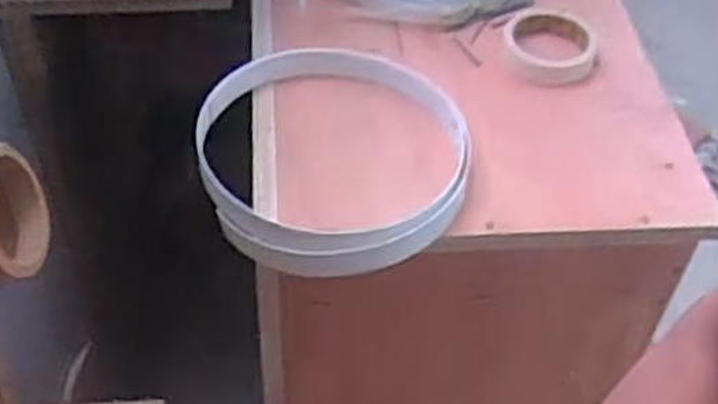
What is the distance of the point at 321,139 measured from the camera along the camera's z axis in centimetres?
83.3

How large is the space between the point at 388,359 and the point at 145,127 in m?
0.468

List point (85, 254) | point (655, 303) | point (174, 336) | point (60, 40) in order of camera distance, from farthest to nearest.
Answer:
point (174, 336) → point (85, 254) → point (60, 40) → point (655, 303)

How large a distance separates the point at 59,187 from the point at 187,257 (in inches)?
9.82

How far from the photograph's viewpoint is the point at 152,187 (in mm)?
1263

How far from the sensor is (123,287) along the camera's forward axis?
1363 mm

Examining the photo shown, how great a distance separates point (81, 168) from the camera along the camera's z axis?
1.187 metres

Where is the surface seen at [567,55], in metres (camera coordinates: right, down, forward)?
(0.213, -0.150, 0.930)

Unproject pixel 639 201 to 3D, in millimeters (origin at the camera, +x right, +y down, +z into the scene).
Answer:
(251, -1, 823)

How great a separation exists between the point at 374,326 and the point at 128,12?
426mm

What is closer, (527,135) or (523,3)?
(527,135)

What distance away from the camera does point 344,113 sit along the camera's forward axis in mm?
860

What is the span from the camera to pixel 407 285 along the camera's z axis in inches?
31.97

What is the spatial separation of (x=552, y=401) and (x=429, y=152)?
1.106 feet

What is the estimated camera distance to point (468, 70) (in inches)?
36.06

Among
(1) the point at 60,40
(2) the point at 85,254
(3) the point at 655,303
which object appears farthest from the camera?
(2) the point at 85,254

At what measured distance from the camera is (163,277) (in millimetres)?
1382

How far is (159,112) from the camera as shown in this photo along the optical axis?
1149 mm

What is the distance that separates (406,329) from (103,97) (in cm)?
49.1

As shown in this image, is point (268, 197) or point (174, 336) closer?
point (268, 197)

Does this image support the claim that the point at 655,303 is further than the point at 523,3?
No

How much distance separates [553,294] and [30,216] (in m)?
0.464

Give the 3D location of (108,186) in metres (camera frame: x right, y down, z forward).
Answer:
(-0.342, -0.022, 1.231)
